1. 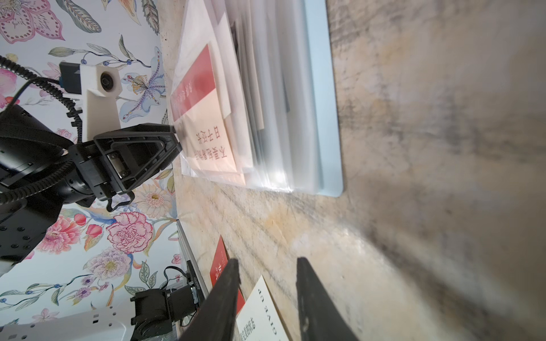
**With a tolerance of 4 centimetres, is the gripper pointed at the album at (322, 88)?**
nope

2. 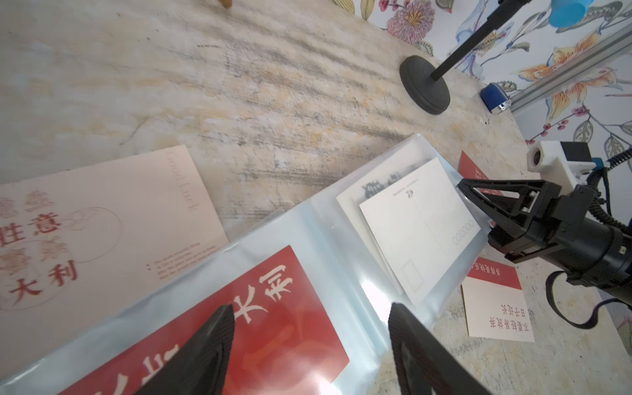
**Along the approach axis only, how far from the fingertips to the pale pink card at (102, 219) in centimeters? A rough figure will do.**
6 centimetres

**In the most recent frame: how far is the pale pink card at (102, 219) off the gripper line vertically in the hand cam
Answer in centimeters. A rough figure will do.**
up: 1 centimetre

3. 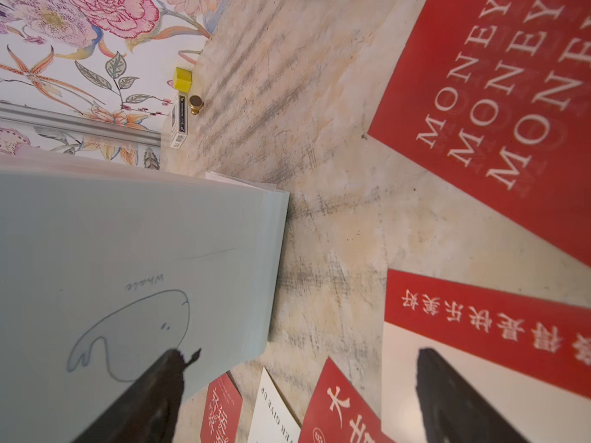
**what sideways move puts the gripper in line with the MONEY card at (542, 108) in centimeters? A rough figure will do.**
right: 10 centimetres

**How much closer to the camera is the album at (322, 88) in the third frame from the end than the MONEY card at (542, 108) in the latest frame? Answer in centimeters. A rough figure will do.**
2 centimetres

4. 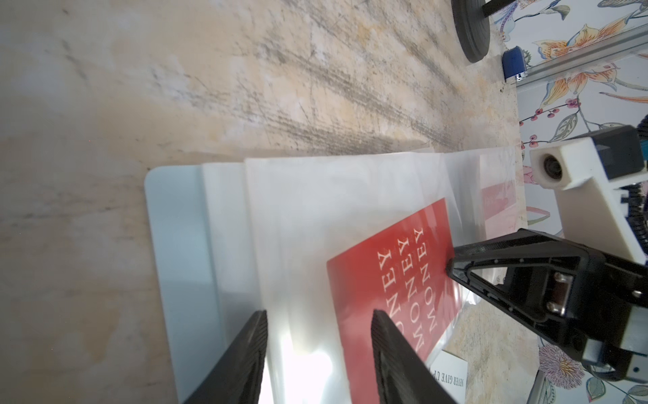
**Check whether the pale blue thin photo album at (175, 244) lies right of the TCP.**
nope

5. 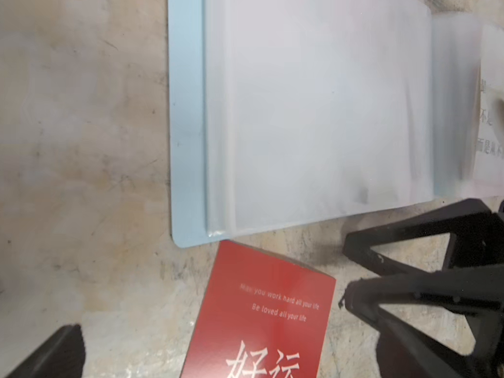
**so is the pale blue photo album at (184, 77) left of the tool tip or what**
yep

